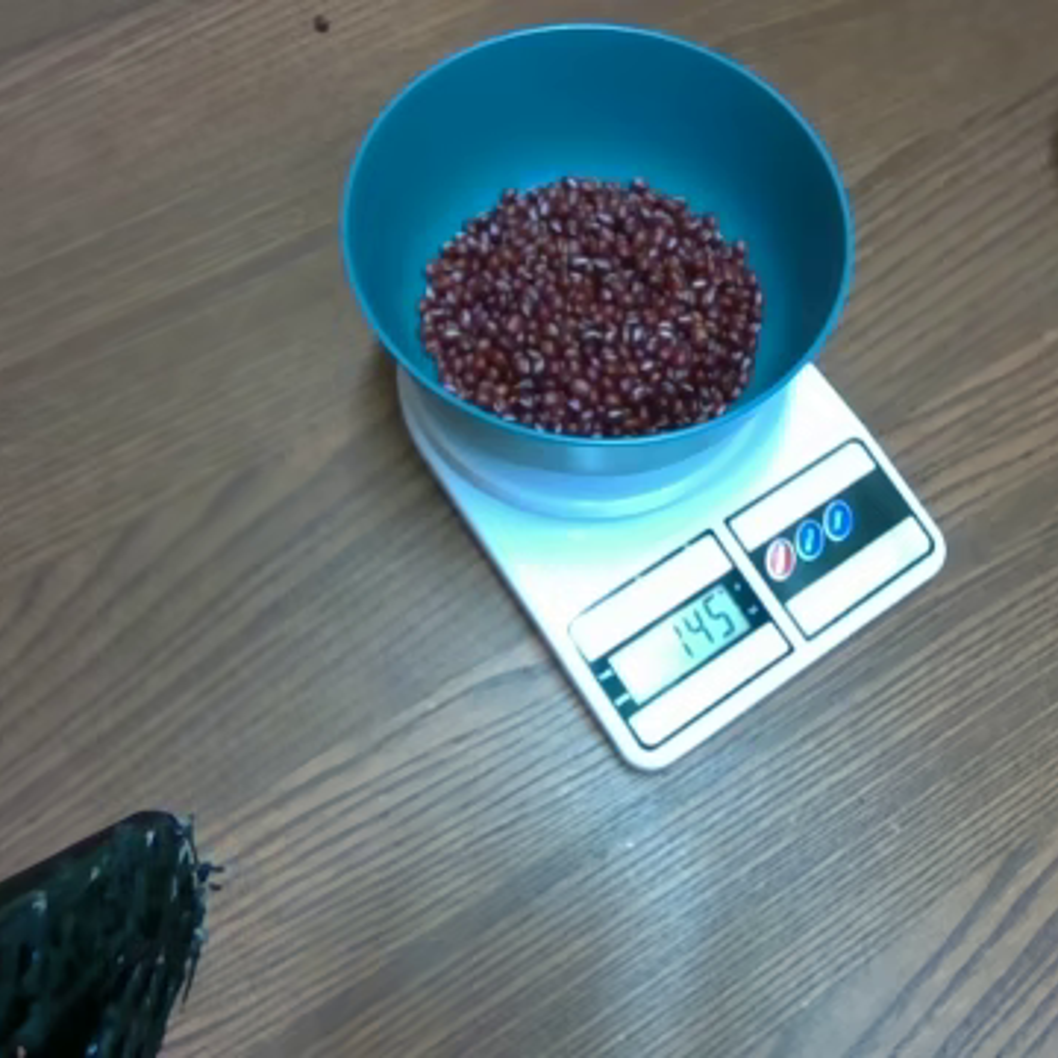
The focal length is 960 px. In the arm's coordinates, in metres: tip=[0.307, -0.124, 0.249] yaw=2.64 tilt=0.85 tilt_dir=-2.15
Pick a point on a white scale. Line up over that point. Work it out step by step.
White scale: pixel (697, 571)
Where the gripper would land: (592, 912)
Offset right in the image ≈ 0.035 m
Offset up in the image ≈ 0.119 m
Image right, in the arm's axes = (cos(yaw), sin(yaw)) = (cos(2.64), sin(2.64)) = (-0.877, 0.481)
Image up, in the arm's axes = (-sin(yaw), cos(yaw)) = (-0.481, -0.877)
Move = offset right · image right + offset up · image up = 0.035 · (-0.877, 0.481) + 0.119 · (-0.481, -0.877) = (-0.088, -0.088) m
Target = tip + move = (0.307, -0.124) + (-0.088, -0.088) = (0.219, -0.212) m
Distance to move = √((-0.088)² + (-0.088)²) = 0.124 m
Lined up before the move (within 0.02 m)? 0.124 ≥ 0.02, so no
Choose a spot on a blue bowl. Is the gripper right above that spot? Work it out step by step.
Blue bowl: pixel (565, 101)
Where the gripper would land: (592, 912)
Offset right in the image ≈ -0.022 m
Offset up in the image ≈ 0.281 m
Image right, in the arm's axes = (cos(yaw), sin(yaw)) = (cos(2.64), sin(2.64)) = (-0.877, 0.481)
Image up, in the arm's axes = (-sin(yaw), cos(yaw)) = (-0.481, -0.877)
Move = offset right · image right + offset up · image up = -0.022 · (-0.877, 0.481) + 0.281 · (-0.481, -0.877) = (-0.116, -0.257) m
Target = tip + move = (0.307, -0.124) + (-0.116, -0.257) = (0.191, -0.381) m
Distance to move = √((-0.116)² + (-0.257)²) = 0.282 m
Lined up (within 0.02 m)? 0.282 ≥ 0.02, so no
